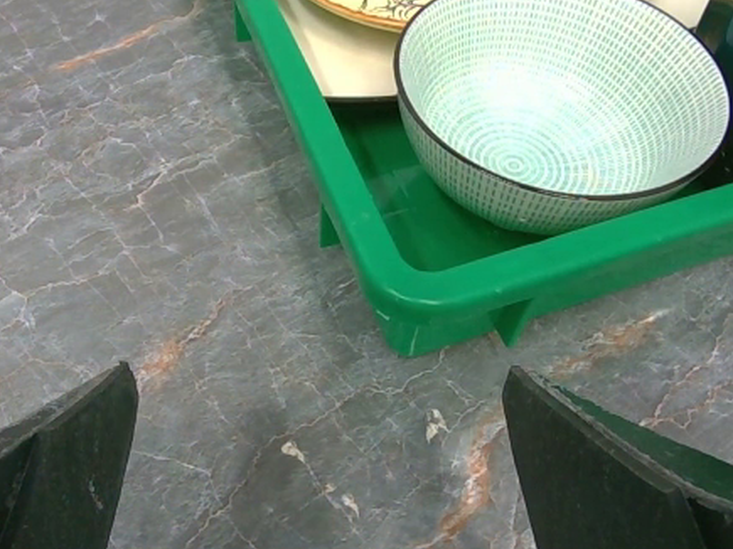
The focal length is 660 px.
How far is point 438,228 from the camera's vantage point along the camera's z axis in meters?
0.264

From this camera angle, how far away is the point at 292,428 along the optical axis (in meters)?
0.215

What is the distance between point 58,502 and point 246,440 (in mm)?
112

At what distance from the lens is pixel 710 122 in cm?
22.3

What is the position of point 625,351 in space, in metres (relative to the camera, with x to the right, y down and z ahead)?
(0.093, 0.028, 0.240)

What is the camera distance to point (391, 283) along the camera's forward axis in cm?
17.4

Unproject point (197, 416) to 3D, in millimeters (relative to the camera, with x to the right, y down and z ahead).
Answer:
(-56, 47, 215)

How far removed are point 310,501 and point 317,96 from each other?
0.420ft

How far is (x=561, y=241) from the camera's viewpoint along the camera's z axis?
0.610ft

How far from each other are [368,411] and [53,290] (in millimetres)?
125

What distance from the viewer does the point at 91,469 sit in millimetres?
118

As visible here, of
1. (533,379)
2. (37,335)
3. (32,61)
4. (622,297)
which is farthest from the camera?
(32,61)

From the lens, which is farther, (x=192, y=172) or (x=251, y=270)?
(x=192, y=172)

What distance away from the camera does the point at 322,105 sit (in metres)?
0.210

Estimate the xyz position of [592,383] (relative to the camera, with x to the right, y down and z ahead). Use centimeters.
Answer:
(7.8, 3.8, 23.2)

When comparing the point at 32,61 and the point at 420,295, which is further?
the point at 32,61

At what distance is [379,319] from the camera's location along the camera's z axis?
0.753 ft

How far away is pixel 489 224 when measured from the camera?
0.266 m

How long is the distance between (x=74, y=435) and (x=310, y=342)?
0.127 metres

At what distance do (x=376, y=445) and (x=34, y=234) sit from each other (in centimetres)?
15.6

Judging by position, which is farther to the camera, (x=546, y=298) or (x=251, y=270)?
(x=251, y=270)

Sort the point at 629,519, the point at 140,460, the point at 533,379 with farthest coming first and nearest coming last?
the point at 140,460 → the point at 533,379 → the point at 629,519

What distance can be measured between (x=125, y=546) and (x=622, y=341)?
18.2 cm
